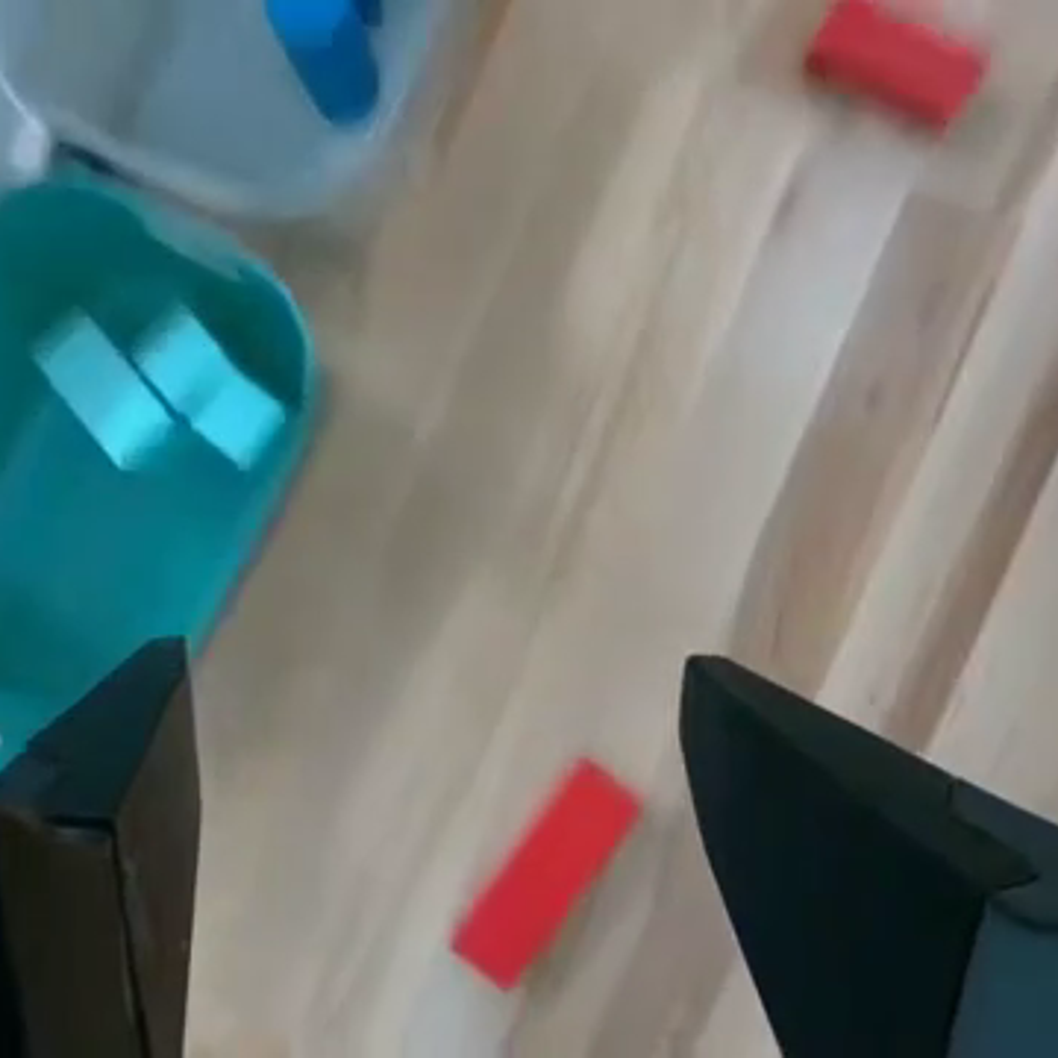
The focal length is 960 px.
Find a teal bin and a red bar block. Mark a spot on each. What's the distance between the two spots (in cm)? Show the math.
Teal bin: at (19, 553), depth ≈ 41.3 cm
Red bar block: at (565, 847), depth ≈ 37.0 cm
Difference in the image plane ≈ 25.8 cm
Depth difference = 41.3 − 37.0 = 4.3 cm
Distance = √(difference in the image plane² + depth difference²) = √(25.8² + 4.3²) = 26.2 cm
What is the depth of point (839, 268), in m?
0.365
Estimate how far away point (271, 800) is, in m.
0.392
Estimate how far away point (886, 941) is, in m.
0.069
